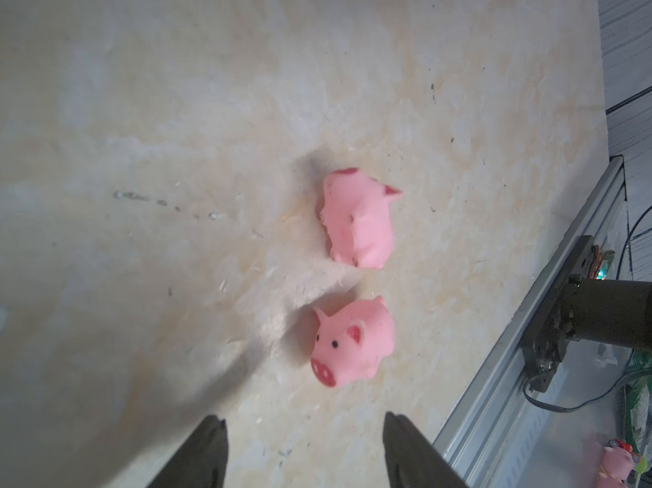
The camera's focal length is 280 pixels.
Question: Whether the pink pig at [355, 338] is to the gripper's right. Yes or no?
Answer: yes

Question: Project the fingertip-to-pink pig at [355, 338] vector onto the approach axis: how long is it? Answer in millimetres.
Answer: 29

